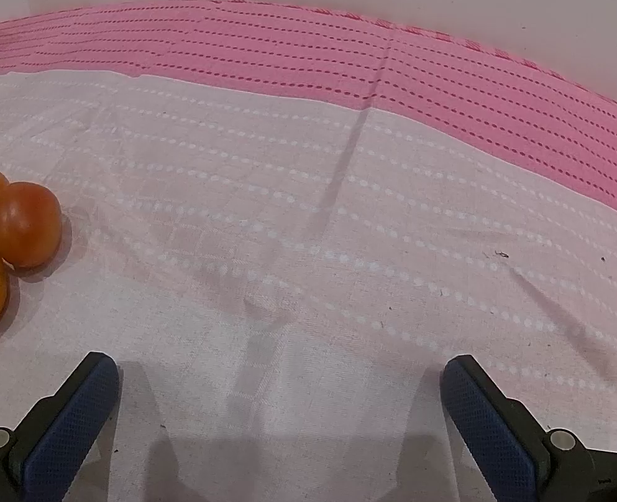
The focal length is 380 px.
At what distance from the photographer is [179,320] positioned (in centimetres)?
12.1

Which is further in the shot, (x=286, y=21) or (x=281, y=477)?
(x=286, y=21)

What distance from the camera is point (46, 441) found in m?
0.059

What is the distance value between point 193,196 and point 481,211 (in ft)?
0.411

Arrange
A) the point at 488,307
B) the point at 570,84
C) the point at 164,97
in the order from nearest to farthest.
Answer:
the point at 488,307
the point at 164,97
the point at 570,84

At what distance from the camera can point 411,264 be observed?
139mm

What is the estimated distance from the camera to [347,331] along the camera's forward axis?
4.80 inches

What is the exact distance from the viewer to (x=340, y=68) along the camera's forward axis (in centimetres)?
22.4

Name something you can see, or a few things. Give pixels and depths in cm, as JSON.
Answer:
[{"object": "red tomato", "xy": [25, 224], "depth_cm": 11.2}]

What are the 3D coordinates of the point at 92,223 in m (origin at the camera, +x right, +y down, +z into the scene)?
(-0.090, -0.012, 0.142)

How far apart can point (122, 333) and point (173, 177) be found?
74mm

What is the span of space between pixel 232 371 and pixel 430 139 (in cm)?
14.7

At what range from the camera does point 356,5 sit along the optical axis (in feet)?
0.909

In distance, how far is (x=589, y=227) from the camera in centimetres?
16.2

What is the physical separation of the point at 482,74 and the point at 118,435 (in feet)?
0.964

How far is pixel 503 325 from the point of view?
5.03 inches

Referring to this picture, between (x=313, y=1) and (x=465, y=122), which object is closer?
(x=465, y=122)

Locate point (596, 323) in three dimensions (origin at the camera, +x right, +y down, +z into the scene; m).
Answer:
(0.125, 0.031, 0.130)
